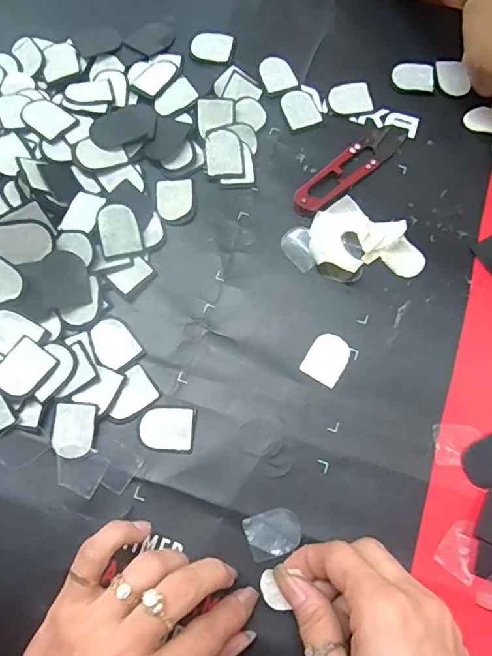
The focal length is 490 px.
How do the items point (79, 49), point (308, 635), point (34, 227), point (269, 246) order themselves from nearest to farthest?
point (308, 635) → point (34, 227) → point (269, 246) → point (79, 49)

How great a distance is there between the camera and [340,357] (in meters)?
0.303

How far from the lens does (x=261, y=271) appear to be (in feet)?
1.047

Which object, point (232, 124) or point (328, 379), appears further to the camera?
point (232, 124)

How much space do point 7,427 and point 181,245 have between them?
15.2 centimetres

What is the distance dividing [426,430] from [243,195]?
193 millimetres

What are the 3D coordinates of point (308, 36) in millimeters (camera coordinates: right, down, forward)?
(48, -223, 373)

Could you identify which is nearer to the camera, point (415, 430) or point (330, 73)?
point (415, 430)

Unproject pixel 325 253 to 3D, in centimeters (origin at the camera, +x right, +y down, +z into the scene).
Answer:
(5.2, -4.9, 31.9)

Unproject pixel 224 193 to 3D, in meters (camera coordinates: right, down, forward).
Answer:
(-0.015, -0.092, 0.334)

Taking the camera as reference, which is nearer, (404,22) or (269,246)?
(269,246)

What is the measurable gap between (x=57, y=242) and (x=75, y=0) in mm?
212

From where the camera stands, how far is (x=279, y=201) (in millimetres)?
334

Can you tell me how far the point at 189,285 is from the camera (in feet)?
1.029

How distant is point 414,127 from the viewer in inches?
14.02

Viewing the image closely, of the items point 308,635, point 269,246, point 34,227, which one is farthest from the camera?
point 269,246

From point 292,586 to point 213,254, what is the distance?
199 millimetres

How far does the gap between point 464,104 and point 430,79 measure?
3.2 centimetres

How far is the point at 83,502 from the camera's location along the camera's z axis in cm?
27.2

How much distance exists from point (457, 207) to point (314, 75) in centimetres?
14.4

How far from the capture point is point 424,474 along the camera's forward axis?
28.5cm

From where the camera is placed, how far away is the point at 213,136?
0.334 m

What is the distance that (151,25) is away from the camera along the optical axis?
370 mm
